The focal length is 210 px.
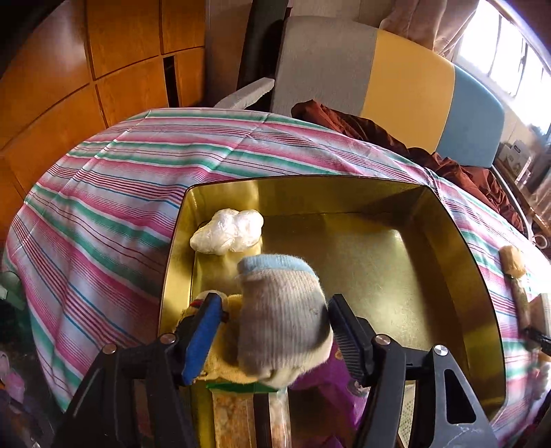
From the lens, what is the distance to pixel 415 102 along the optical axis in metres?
0.569

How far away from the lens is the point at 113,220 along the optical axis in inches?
8.45

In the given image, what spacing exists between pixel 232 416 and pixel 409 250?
23.6 cm

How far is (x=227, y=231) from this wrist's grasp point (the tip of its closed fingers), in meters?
0.071

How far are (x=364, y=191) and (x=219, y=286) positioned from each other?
0.174 metres

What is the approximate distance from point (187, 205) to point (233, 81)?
1.150 metres

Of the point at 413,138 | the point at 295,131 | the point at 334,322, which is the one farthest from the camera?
the point at 413,138

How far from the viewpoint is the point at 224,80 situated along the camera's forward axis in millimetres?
927

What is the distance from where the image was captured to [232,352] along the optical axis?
10.4cm

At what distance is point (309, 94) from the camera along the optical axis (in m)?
0.707

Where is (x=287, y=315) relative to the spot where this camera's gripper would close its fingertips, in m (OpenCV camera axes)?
(0.007, 0.001, -0.032)

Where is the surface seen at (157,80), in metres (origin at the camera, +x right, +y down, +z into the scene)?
(-0.509, -0.704, 0.616)

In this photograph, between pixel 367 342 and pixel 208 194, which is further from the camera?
pixel 208 194

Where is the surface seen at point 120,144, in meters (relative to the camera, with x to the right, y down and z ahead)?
(-0.333, -0.209, 0.333)

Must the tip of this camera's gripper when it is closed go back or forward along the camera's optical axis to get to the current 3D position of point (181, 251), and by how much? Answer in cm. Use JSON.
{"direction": "forward", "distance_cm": 2.5}

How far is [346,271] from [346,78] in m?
0.819

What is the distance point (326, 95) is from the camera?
68.8cm

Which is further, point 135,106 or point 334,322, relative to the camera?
point 135,106

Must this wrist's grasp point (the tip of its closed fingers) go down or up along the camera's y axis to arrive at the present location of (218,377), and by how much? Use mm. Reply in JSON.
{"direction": "down", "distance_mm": 56}

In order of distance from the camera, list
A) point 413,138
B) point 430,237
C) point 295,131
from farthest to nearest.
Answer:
point 413,138, point 295,131, point 430,237

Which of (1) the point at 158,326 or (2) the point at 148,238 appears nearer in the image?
(1) the point at 158,326

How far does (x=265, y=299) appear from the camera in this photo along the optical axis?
0.340 feet

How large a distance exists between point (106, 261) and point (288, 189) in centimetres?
21.3

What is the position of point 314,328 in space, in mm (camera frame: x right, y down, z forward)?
(21, 44, 98)

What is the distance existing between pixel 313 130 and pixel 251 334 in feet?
1.187

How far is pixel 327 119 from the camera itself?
38.8 centimetres

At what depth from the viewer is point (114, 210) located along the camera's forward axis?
0.225 metres
